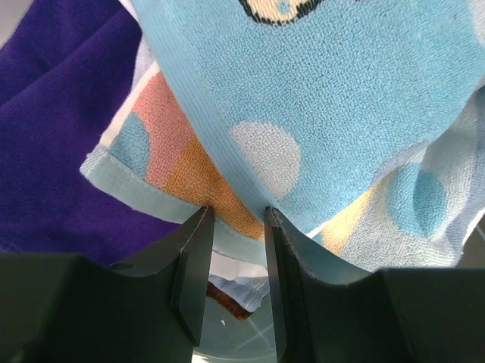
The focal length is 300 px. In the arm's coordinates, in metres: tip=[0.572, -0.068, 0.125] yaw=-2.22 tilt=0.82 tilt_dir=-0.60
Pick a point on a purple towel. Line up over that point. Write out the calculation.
Purple towel: at (68, 57)
Where the gripper would land: (238, 215)
Error right in the picture ≈ -0.094 m
Error up in the picture ≈ 0.084 m
Picture right, in the arm's axes = (cos(yaw), sin(yaw)) = (cos(-2.22), sin(-2.22)) = (-0.605, -0.797)
Picture up, in the arm's axes = (-sin(yaw), cos(yaw)) = (0.797, -0.605)
Move = error right × picture right + error up × picture up = -0.094 × (-0.605, -0.797) + 0.084 × (0.797, -0.605) = (0.124, 0.024) m
New position = tip + move = (0.572, -0.068) + (0.124, 0.024) = (0.696, -0.044) m
Distance to move = √(0.124² + 0.024²) = 0.126 m
Lined up to begin with (within 0.02 m)? 0.126 ≥ 0.02, so no
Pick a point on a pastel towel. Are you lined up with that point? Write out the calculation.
Pastel towel: at (330, 110)
Where the gripper would land: (238, 215)
Error right in the picture ≈ 0.042 m
Error up in the picture ≈ 0.051 m
Picture right, in the arm's axes = (cos(yaw), sin(yaw)) = (cos(-2.22), sin(-2.22)) = (-0.605, -0.797)
Picture up, in the arm's axes = (-sin(yaw), cos(yaw)) = (0.797, -0.605)
Move = error right × picture right + error up × picture up = 0.042 × (-0.605, -0.797) + 0.051 × (0.797, -0.605) = (0.015, -0.064) m
New position = tip + move = (0.572, -0.068) + (0.015, -0.064) = (0.587, -0.132) m
Distance to move = √(0.015² + (-0.064)²) = 0.066 m
Lined up (within 0.02 m)? 0.066 ≥ 0.02, so no
